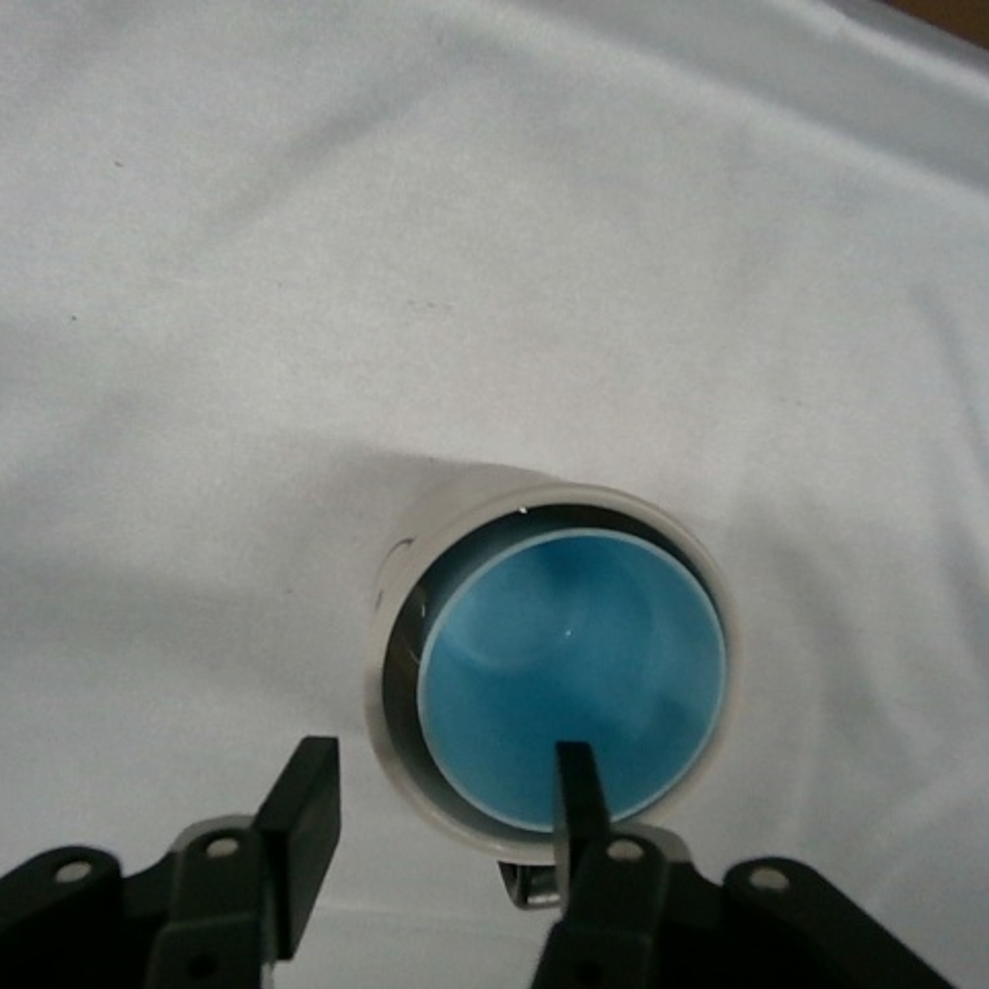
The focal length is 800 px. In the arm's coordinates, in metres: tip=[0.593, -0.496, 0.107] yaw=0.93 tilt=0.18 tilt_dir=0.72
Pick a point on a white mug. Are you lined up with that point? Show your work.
White mug: at (392, 693)
Where the gripper would land: (435, 764)
Gap right in the image ≈ -0.009 m
Gap up in the image ≈ 0.017 m
Image right, in the arm's axes = (cos(yaw), sin(yaw)) = (cos(0.93), sin(0.93)) = (0.598, 0.802)
Image up, in the arm's axes = (-sin(yaw), cos(yaw)) = (-0.802, 0.598)
Move = gap right × image right + gap up × image up = -0.009 × (0.598, 0.802) + 0.017 × (-0.802, 0.598) = (-0.019, 0.003) m
Target = tip + move = (0.593, -0.496) + (-0.019, 0.003) = (0.574, -0.493) m
Length of the move = √((-0.019)² + 0.003²) = 0.019 m
Lined up (within 0.02 m)? 0.019 < 0.02, so yes
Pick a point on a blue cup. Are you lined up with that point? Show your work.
Blue cup: at (571, 670)
Where the gripper would land: (435, 764)
Gap right in the image ≈ 0.047 m
Gap up in the image ≈ 0.001 m
Image right, in the arm's axes = (cos(yaw), sin(yaw)) = (cos(0.93), sin(0.93)) = (0.598, 0.802)
Image up, in the arm's axes = (-sin(yaw), cos(yaw)) = (-0.802, 0.598)
Move = gap right × image right + gap up × image up = 0.047 × (0.598, 0.802) + 0.001 × (-0.802, 0.598) = (0.027, 0.038) m
Target = tip + move = (0.593, -0.496) + (0.027, 0.038) = (0.620, -0.458) m
Length of the move = √(0.027² + 0.038²) = 0.047 m
Lined up (within 0.02 m)? 0.047 ≥ 0.02, so no
